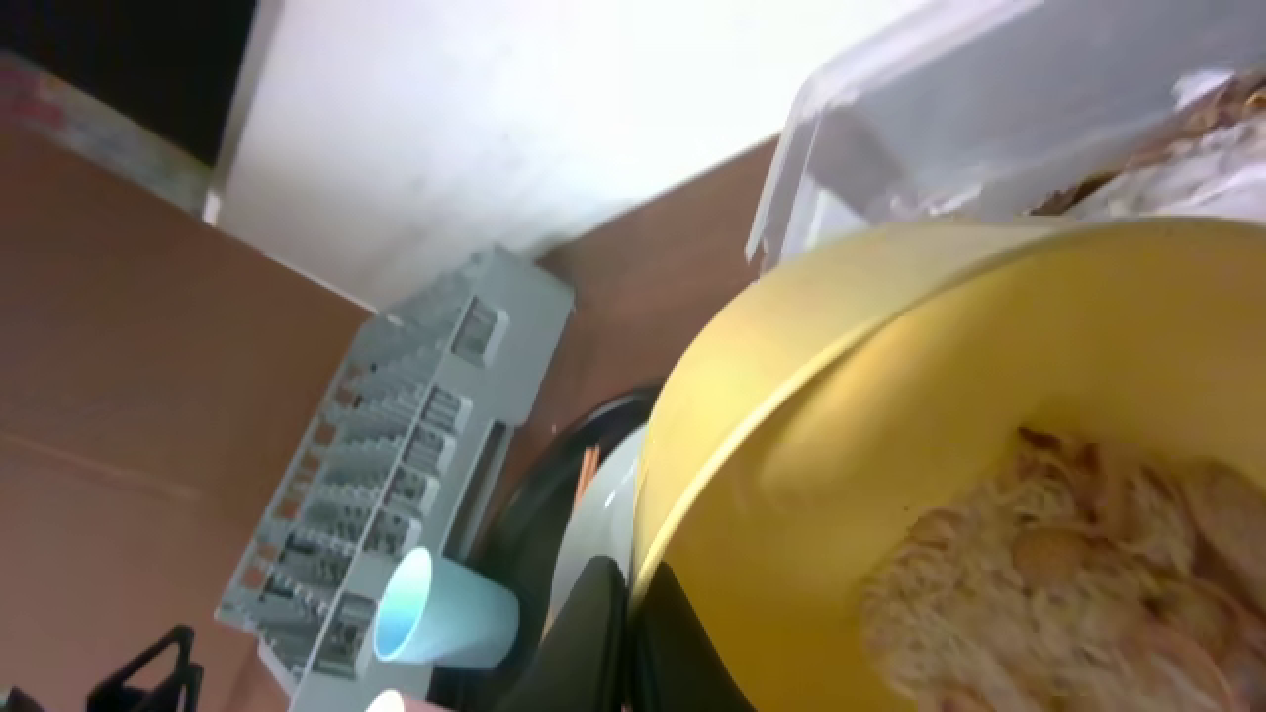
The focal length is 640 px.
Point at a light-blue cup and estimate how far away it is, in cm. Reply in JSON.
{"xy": [446, 622], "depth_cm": 43.2}
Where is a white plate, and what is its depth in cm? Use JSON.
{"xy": [600, 527], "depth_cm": 43.5}
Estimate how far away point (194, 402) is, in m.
1.03
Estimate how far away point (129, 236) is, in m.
1.01
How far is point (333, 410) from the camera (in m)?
0.97
